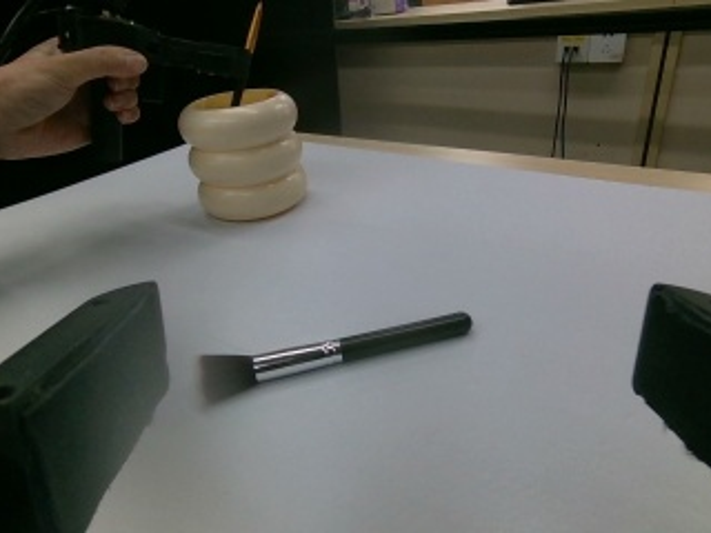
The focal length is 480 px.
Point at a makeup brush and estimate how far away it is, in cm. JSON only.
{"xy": [238, 371], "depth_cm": 24.9}
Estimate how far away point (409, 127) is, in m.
1.739
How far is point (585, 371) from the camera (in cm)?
22.9
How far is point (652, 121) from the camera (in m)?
1.325
